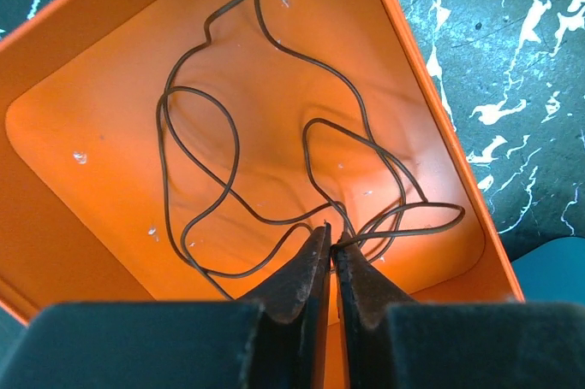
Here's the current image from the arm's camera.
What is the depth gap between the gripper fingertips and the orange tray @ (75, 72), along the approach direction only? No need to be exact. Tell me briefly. About 59 mm.
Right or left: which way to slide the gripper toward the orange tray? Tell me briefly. The answer is left.
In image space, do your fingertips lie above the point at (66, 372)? Yes.
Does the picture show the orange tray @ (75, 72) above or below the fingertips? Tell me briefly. The orange tray @ (75, 72) appears above the fingertips in the picture.
